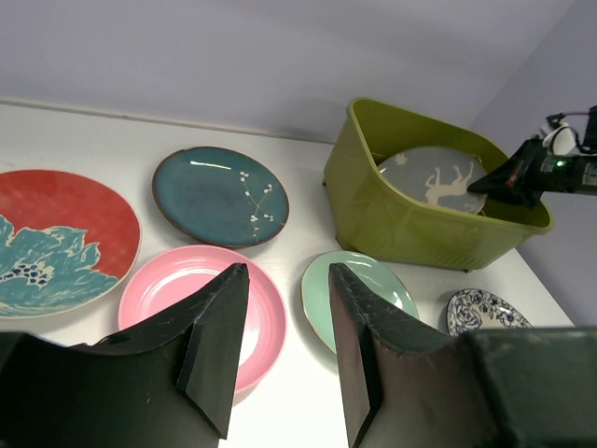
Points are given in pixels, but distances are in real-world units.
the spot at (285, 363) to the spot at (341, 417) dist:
0.092 meters
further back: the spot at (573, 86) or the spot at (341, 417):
the spot at (573, 86)
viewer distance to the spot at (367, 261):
0.602 meters
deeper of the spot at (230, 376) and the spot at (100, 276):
the spot at (100, 276)
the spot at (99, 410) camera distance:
0.049 meters
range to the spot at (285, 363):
0.455 meters
